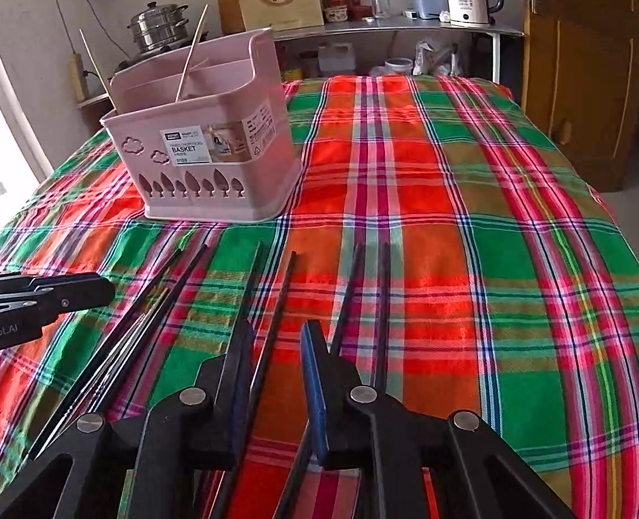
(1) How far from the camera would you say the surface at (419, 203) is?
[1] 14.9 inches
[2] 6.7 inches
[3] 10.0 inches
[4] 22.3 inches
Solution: 3
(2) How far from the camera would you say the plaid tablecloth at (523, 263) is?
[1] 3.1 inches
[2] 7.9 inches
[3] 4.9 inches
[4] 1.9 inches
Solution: 2
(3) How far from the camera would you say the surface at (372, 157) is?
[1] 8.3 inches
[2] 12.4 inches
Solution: 2
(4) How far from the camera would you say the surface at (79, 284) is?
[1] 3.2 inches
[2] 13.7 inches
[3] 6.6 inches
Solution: 3
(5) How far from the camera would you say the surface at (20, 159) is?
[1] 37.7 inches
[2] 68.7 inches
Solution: 1
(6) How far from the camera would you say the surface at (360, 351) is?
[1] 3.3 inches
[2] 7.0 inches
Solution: 2
